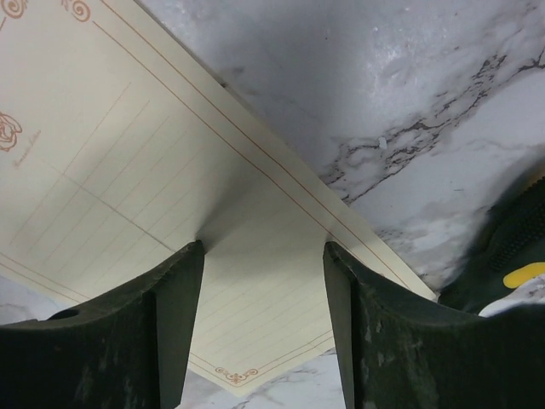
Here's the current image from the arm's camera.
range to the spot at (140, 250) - 15.5 centimetres
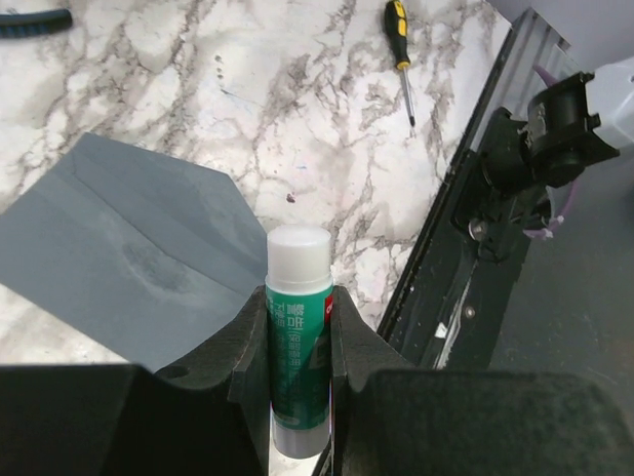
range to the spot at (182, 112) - 37.3 centimetres
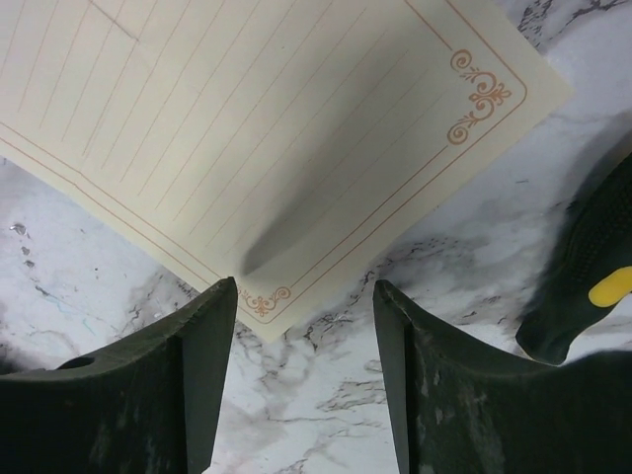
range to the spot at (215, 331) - 11.6 centimetres
